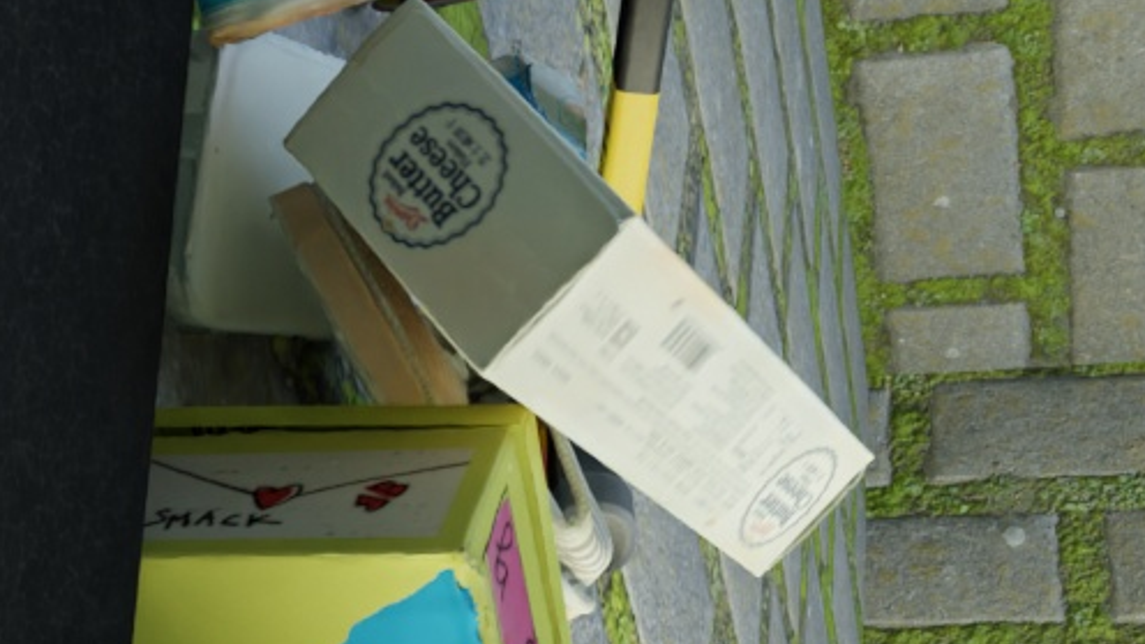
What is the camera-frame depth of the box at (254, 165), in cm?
70.9
